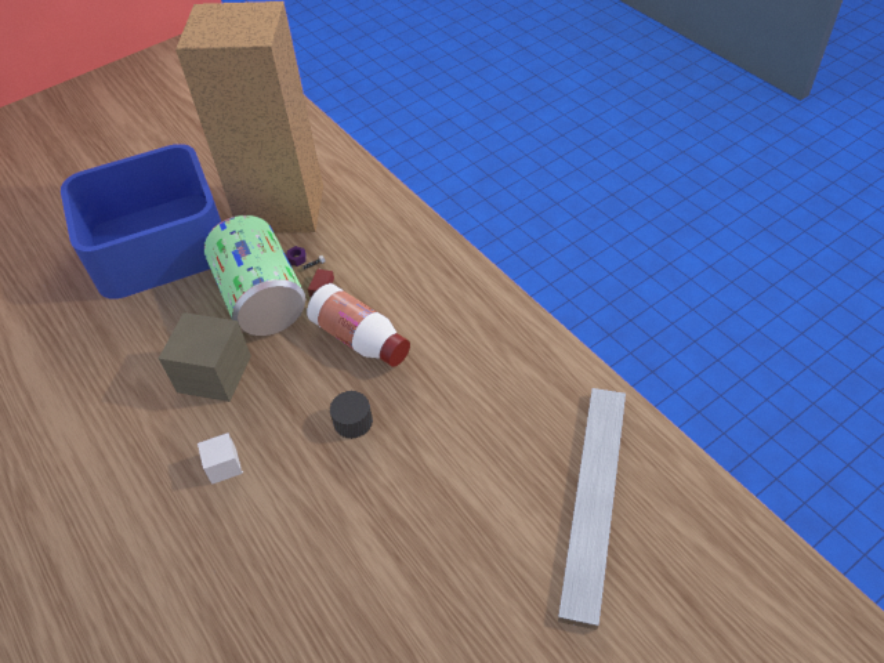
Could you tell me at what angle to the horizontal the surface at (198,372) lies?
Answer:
roughly 89 degrees
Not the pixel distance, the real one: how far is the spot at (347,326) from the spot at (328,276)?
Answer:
roughly 0.096 meters
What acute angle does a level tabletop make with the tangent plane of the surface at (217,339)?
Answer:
roughly 0 degrees
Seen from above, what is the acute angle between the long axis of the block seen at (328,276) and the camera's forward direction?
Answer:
roughly 18 degrees
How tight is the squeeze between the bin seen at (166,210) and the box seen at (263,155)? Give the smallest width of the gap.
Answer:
roughly 0.013 meters
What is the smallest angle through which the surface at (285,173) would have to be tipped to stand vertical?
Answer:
roughly 0 degrees
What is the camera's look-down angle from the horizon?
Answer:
roughly 51 degrees
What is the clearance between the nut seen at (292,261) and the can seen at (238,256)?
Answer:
roughly 0.012 meters
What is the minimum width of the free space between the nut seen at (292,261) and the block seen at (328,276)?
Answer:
roughly 0.027 meters
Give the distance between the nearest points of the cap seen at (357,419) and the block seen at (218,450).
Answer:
roughly 0.090 meters
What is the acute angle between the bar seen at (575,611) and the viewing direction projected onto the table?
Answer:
roughly 17 degrees
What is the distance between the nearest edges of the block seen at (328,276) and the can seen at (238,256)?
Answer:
roughly 0.015 meters
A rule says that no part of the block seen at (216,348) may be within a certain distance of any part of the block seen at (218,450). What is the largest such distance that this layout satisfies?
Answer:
roughly 0.054 meters
